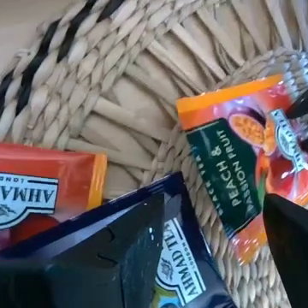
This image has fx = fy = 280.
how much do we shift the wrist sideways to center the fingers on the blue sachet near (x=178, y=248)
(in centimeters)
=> 1.1 centimeters left
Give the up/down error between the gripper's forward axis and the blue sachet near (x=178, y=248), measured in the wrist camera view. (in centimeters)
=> 1.5 centimeters down
